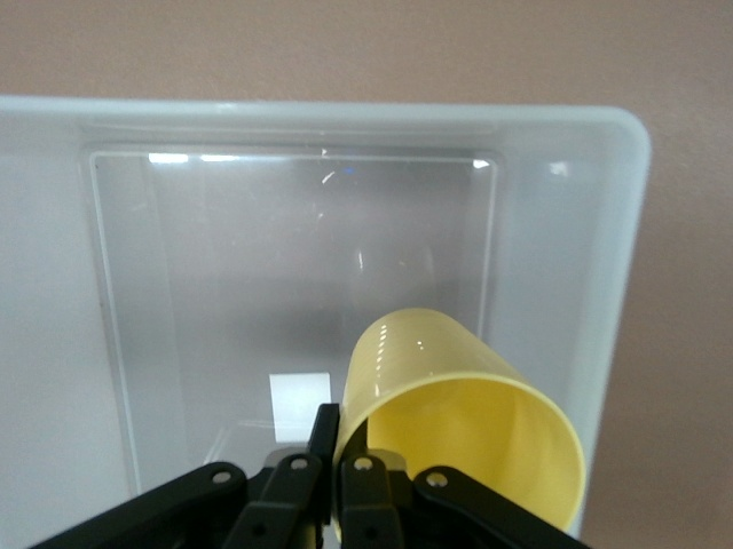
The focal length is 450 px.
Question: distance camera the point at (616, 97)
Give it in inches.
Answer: Depth: 8.8 in.

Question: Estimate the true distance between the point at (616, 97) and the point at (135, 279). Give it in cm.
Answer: It comes to 27.2 cm.

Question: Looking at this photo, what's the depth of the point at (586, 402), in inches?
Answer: 6.5 in or so.

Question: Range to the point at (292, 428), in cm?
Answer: The camera is 27.1 cm from the point at (292, 428).

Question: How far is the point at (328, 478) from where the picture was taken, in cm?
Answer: About 12.8 cm from the camera.

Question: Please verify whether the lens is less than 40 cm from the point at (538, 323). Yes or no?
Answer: yes

